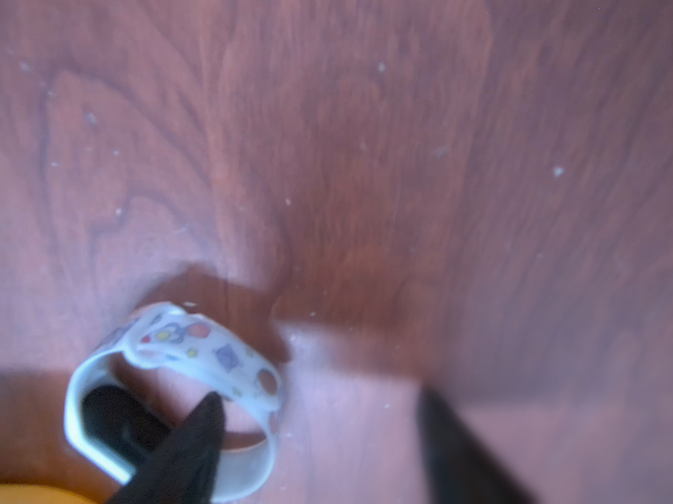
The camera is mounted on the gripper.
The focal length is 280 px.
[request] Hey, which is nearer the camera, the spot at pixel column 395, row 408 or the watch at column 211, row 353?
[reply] the watch at column 211, row 353
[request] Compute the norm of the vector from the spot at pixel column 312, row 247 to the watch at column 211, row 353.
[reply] approximately 3.9 centimeters
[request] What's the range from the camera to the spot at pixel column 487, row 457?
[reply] approximately 6.9 centimeters
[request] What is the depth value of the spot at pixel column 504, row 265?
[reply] approximately 8.2 centimeters
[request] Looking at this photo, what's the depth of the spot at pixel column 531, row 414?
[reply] approximately 10.1 centimeters
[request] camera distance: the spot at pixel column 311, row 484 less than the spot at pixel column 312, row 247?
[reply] no
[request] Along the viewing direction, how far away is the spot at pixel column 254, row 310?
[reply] approximately 8.7 centimeters
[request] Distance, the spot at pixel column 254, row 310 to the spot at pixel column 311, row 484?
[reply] approximately 7.8 centimeters
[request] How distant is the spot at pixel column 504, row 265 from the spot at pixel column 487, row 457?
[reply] approximately 4.5 centimeters
